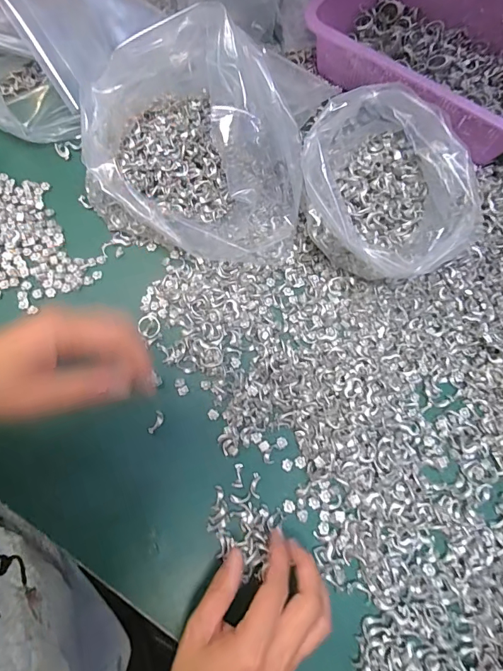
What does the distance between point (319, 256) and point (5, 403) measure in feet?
1.050

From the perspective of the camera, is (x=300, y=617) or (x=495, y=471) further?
(x=495, y=471)

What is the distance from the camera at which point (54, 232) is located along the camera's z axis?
0.421 metres

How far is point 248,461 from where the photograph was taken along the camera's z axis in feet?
1.203

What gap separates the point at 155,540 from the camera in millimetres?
339

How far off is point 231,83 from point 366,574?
15.93 inches

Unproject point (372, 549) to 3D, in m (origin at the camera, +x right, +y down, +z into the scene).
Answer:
(0.095, 0.170, 0.352)

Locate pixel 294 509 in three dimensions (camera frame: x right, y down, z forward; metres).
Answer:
(0.033, 0.143, 0.358)

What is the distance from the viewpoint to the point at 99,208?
1.397 ft

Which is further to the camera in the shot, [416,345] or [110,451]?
[416,345]

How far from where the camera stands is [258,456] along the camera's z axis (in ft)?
1.213

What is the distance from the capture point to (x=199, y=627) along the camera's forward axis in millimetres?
288

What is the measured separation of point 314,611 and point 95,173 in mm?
383

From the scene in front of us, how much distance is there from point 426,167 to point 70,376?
0.333 meters

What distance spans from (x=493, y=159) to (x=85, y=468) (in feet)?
1.774

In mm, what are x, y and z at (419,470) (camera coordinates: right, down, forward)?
(141, 114, 374)

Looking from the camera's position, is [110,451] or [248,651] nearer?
[248,651]

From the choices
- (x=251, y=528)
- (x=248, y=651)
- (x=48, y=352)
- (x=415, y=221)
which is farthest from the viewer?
(x=415, y=221)

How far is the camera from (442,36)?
1.730ft

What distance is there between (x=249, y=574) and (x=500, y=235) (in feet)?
1.386

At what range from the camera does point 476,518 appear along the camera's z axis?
14.60 inches

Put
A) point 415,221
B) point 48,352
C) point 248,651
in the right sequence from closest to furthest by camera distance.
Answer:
point 48,352 < point 248,651 < point 415,221

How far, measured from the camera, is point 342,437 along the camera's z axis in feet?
1.208
